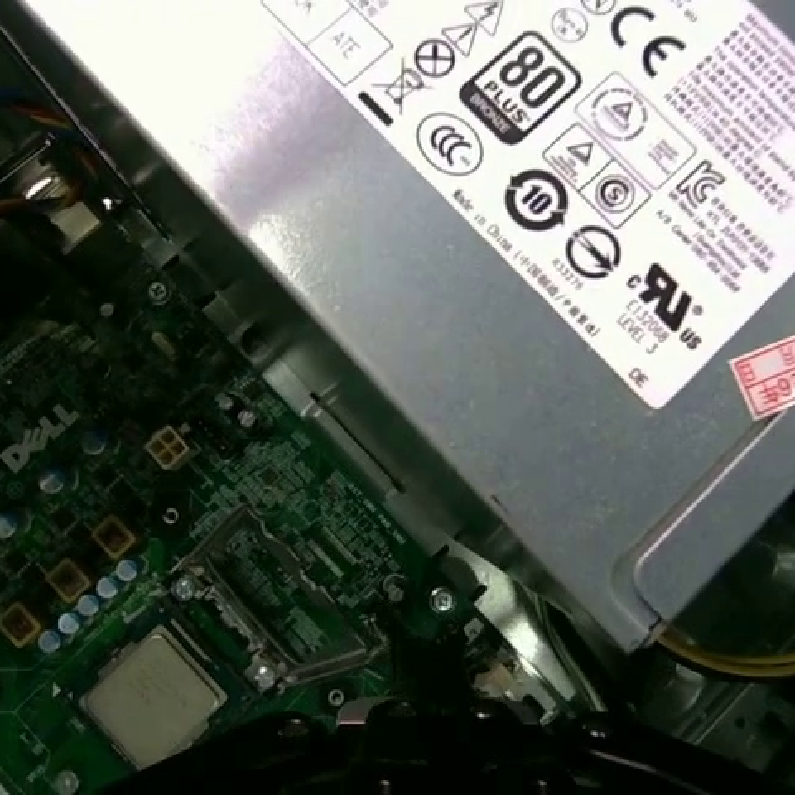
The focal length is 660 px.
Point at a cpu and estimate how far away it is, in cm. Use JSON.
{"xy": [154, 698], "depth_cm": 19.2}
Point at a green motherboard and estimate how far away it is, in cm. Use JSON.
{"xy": [45, 499], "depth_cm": 20.1}
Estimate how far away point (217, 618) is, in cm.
19.9
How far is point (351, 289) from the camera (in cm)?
6.9
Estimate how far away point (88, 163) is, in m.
0.153
